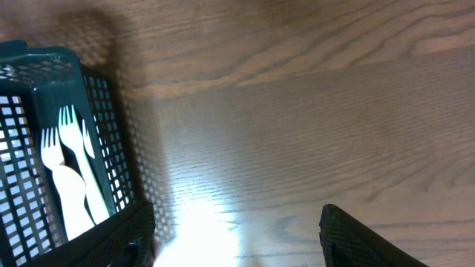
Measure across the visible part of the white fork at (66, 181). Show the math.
Actual size ≈ 3.2 cm
Opposite edges: (55, 185), (79, 177)
Apparent size = √((79 − 55)² + (185 − 177)²) = 25 px
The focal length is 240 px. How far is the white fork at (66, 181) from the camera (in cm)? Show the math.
Depth = focal length × actual size ÷ apparent size = 240 × 3.2 ÷ 25 = 30.7 cm
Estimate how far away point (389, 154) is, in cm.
31.1
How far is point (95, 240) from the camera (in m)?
0.060
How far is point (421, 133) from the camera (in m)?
0.308
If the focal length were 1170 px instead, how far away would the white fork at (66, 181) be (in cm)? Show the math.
Depth = focal length × actual size ÷ apparent size = 1170 × 3.2 ÷ 25 = 149.8 cm
